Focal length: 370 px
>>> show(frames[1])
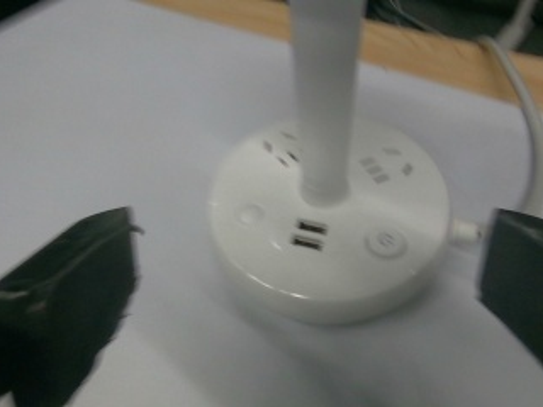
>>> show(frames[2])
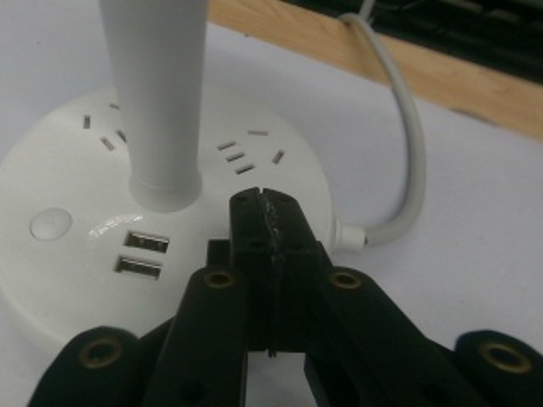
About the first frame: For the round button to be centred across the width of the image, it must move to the left.
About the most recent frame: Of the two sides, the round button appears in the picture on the left.
